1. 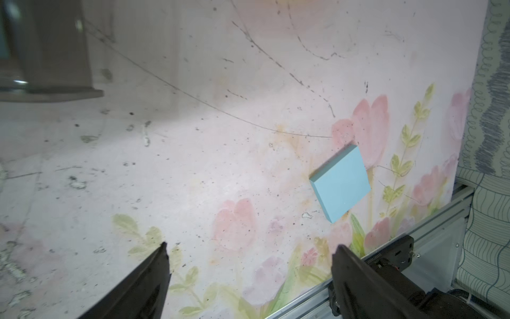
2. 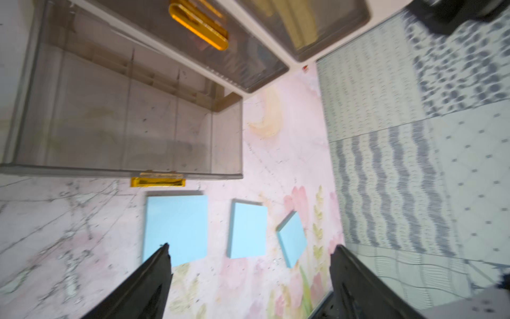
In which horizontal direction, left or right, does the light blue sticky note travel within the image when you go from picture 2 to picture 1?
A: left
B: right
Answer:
B: right
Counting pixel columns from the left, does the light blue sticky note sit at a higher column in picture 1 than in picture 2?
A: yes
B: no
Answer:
A: yes
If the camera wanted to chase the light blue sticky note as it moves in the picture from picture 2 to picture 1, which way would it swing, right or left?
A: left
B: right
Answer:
B: right
